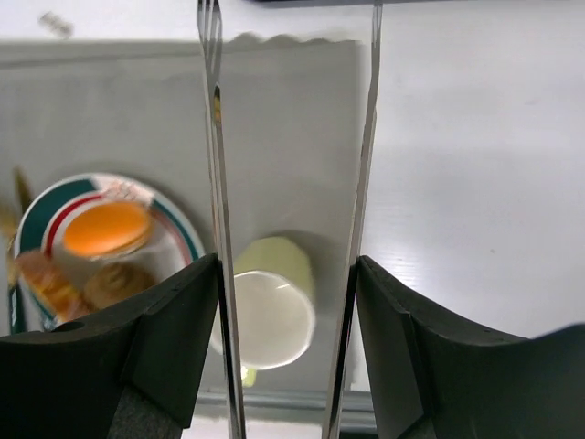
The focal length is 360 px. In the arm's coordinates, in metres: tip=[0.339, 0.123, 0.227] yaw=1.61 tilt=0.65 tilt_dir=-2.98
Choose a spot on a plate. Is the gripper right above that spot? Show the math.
Plate: pixel (174, 247)
Where the gripper would land: (314, 189)
Gap right in the picture ≈ -0.142 m
Gap up in the picture ≈ -0.062 m
Picture right, in the arm's axes = (cos(yaw), sin(yaw)) = (cos(1.61), sin(1.61)) = (-0.039, 0.999)
Picture up, in the arm's axes = (-sin(yaw), cos(yaw)) = (-0.999, -0.039)
Move = gap right × picture right + gap up × picture up = -0.142 × (-0.039, 0.999) + (-0.062) × (-0.999, -0.039) = (0.067, -0.139) m
Target = tip + move = (0.339, 0.123) + (0.067, -0.139) = (0.406, -0.016) m
Distance to move = √(0.067² + (-0.139)²) = 0.154 m
Lined up (within 0.02 m)? 0.154 ≥ 0.02, so no
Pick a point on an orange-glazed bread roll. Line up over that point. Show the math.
Orange-glazed bread roll: pixel (116, 228)
Where the gripper would land: (314, 189)
Gap right in the picture ≈ -0.178 m
Gap up in the picture ≈ -0.033 m
Picture right, in the arm's axes = (cos(yaw), sin(yaw)) = (cos(1.61), sin(1.61)) = (-0.039, 0.999)
Picture up, in the arm's axes = (-sin(yaw), cos(yaw)) = (-0.999, -0.039)
Move = gap right × picture right + gap up × picture up = -0.178 × (-0.039, 0.999) + (-0.033) × (-0.999, -0.039) = (0.040, -0.177) m
Target = tip + move = (0.339, 0.123) + (0.040, -0.177) = (0.379, -0.054) m
Distance to move = √(0.040² + (-0.177)²) = 0.181 m
Lined up to begin with (within 0.02 m)? 0.181 ≥ 0.02, so no
